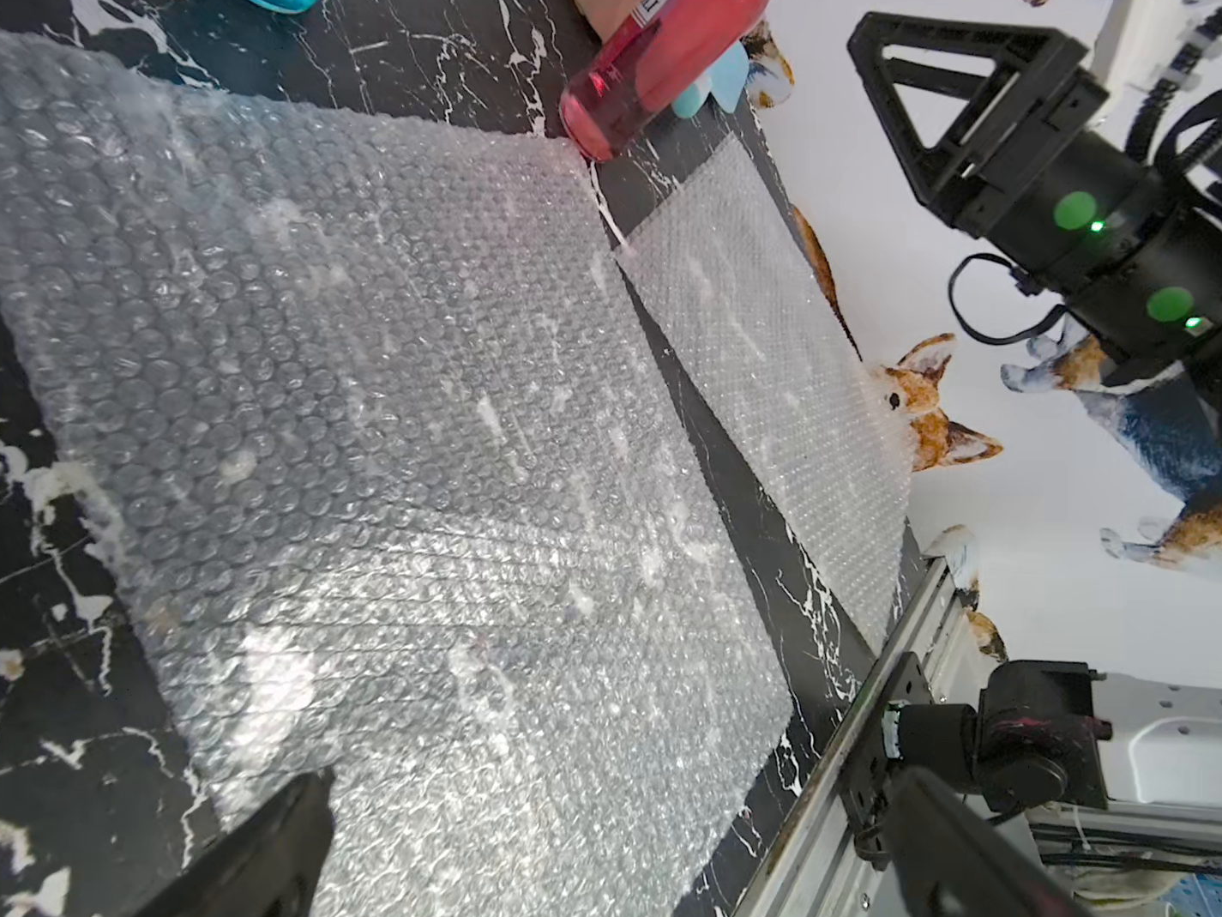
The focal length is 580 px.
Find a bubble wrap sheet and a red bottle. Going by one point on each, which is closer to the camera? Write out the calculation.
Bubble wrap sheet: pixel (333, 344), depth ≈ 24.2 cm
Red bottle: pixel (698, 11), depth ≈ 32.2 cm
Comparison: 24.2 < 32.2
Closer to the camera: bubble wrap sheet
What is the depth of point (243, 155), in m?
0.237
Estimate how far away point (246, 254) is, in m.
0.226
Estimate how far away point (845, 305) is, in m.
0.732
